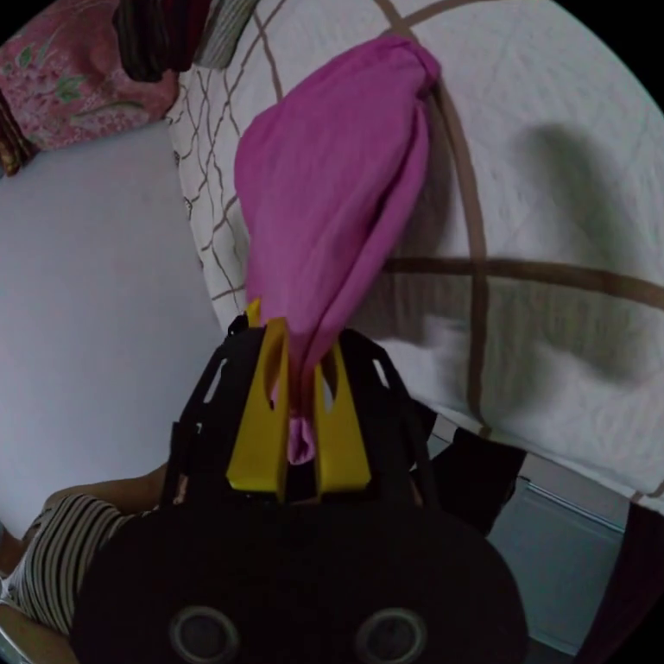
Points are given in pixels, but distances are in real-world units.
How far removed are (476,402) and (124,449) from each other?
145.8 cm

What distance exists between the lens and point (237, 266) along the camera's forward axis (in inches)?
29.79

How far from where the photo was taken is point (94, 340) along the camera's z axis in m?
0.770

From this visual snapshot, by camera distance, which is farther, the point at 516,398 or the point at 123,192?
the point at 123,192

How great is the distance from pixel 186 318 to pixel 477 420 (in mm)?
1194

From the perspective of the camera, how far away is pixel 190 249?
3.340 ft

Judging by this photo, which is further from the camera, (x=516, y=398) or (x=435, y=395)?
(x=435, y=395)

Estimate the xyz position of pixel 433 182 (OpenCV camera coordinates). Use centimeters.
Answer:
(9.2, -13.3, 18.7)

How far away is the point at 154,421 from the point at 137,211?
1.041m

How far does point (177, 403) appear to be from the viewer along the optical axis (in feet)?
3.397

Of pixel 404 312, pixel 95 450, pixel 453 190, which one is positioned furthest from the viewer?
pixel 95 450

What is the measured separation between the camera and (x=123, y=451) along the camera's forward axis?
2.803 ft

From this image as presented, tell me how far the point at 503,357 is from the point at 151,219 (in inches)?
52.52

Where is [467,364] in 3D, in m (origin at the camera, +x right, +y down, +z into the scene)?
(0.137, 0.030, 0.224)

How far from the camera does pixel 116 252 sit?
0.807 metres

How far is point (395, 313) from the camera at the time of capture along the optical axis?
279 millimetres

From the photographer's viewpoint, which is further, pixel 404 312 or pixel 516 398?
pixel 404 312

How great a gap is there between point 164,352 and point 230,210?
76.8 centimetres

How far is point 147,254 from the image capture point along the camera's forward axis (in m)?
0.897

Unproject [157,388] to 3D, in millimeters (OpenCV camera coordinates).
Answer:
(-848, 261, 972)

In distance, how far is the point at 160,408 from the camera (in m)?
0.983

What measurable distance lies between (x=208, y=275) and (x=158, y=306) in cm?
28.5

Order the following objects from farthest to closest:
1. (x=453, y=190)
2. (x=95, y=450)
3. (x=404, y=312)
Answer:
(x=95, y=450), (x=404, y=312), (x=453, y=190)
